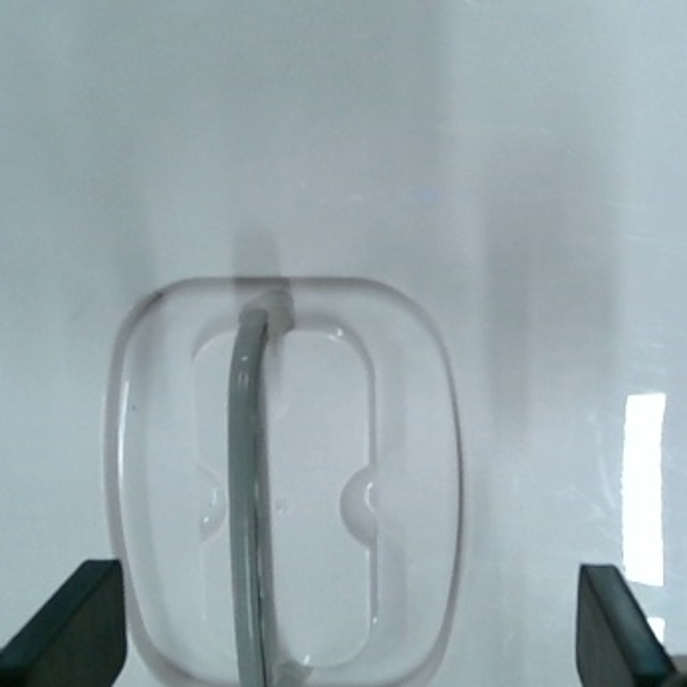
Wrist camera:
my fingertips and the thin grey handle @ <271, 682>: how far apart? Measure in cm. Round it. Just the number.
6

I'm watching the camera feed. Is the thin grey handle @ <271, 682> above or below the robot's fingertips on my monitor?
below

